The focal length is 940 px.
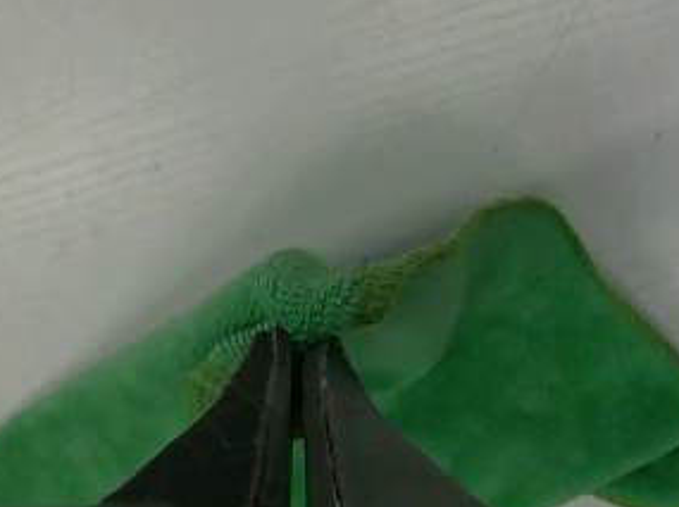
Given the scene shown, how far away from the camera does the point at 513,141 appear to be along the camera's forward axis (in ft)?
0.963

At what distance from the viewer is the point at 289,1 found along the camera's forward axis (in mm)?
298

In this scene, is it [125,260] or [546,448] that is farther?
[125,260]

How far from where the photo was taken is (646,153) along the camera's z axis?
11.28 inches

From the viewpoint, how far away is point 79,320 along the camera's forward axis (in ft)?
1.101

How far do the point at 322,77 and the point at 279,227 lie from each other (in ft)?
0.169

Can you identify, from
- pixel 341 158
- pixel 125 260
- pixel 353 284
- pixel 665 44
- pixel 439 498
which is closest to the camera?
pixel 439 498

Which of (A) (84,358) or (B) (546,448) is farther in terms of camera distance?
(A) (84,358)

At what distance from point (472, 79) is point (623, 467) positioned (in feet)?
0.420

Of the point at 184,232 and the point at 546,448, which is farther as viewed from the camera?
the point at 184,232

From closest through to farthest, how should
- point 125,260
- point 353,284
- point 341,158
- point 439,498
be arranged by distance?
1. point 439,498
2. point 353,284
3. point 341,158
4. point 125,260

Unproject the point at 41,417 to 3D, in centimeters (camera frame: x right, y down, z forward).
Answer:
(-10.8, 5.9, 33.5)

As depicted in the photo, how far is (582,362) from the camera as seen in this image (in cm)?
28.7

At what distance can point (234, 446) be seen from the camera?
0.315ft

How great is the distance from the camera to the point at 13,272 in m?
0.337

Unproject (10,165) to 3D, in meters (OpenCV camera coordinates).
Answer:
(-0.117, -0.031, 0.329)

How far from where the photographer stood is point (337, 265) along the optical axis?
31.2 centimetres

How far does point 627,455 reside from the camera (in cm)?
28.9

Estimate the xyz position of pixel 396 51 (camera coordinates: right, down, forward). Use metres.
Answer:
(0.018, -0.064, 0.295)

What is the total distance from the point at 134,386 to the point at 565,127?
0.166 metres

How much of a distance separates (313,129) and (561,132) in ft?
0.256

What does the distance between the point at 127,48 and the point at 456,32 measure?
0.109 m

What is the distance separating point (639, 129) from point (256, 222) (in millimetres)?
125
